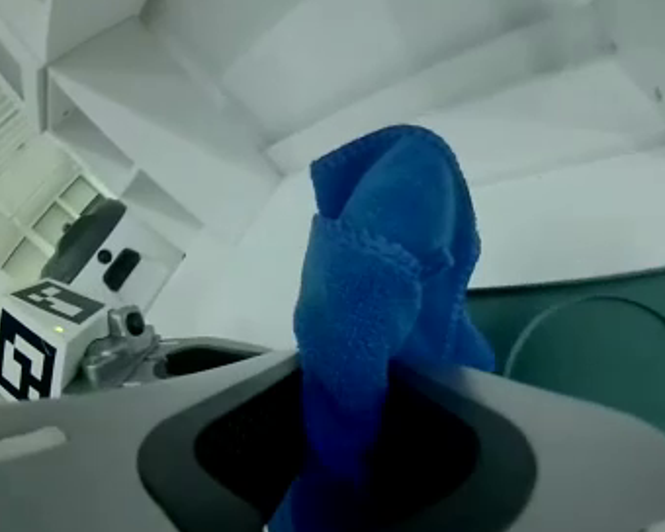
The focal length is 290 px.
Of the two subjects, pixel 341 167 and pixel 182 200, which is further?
pixel 182 200

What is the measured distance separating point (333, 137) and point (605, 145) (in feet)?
1.522

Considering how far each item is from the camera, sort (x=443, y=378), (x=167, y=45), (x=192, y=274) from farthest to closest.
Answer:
(x=192, y=274), (x=167, y=45), (x=443, y=378)

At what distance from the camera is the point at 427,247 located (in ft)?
0.303

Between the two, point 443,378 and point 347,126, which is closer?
point 443,378

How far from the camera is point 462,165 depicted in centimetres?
31.0

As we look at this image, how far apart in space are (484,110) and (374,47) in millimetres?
208

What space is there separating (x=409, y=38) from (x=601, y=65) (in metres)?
0.276

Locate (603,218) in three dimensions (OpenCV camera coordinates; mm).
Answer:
(219, -30, 184)

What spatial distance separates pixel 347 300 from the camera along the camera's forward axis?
0.279ft

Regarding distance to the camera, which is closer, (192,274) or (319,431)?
(319,431)

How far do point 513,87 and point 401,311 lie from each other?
42.2 centimetres

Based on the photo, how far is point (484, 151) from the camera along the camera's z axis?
29.9 centimetres

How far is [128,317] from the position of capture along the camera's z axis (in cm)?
19.2

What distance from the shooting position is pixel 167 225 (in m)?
0.776

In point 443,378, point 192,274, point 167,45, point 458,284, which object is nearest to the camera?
point 443,378

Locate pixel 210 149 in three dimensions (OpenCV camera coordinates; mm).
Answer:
(-268, -243, 582)

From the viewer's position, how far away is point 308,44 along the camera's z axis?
0.428m

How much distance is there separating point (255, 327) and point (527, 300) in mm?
351

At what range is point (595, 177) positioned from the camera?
0.661ft

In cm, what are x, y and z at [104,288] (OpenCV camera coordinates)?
(-82.9, 11.0, 95.6)

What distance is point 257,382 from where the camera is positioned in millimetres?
81

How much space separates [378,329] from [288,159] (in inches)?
25.28
